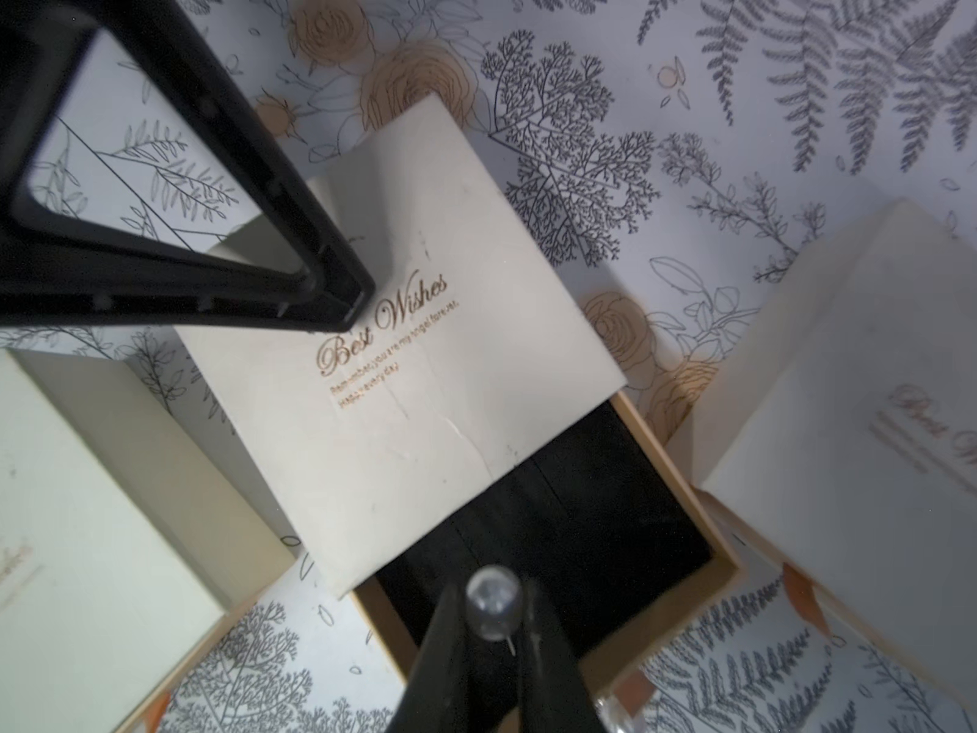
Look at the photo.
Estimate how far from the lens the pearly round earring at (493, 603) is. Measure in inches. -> It's about 3.4 inches away.
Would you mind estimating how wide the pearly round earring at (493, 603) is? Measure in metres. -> 0.012 metres, roughly.
